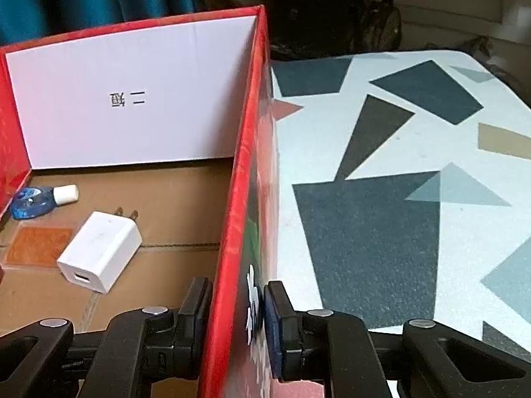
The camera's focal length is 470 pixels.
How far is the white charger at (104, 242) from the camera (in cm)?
30.0
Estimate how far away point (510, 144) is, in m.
0.36
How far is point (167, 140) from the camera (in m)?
0.36
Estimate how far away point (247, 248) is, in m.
0.13
